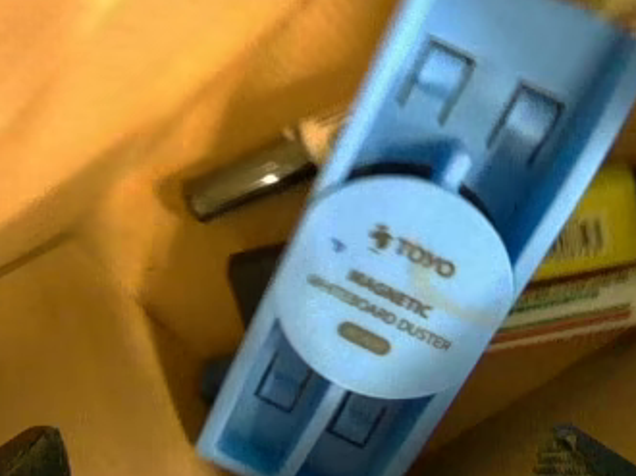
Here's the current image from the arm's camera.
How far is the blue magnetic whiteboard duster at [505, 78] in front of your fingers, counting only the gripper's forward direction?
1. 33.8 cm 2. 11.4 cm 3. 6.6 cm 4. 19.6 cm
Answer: 3.
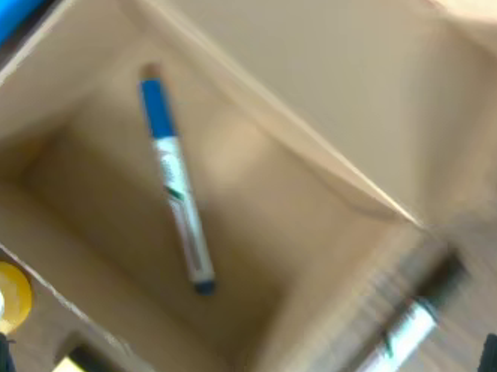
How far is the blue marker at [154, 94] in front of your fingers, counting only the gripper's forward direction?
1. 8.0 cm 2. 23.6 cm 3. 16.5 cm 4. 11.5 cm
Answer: 2.
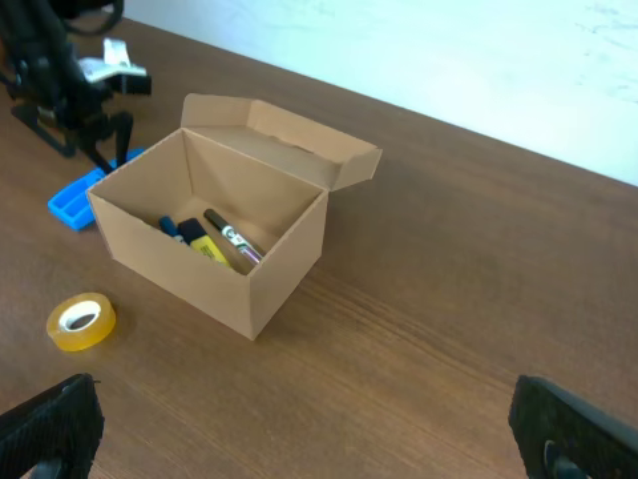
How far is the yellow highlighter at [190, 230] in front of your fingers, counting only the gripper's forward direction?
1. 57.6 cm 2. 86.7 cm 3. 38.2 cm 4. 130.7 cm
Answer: 3.
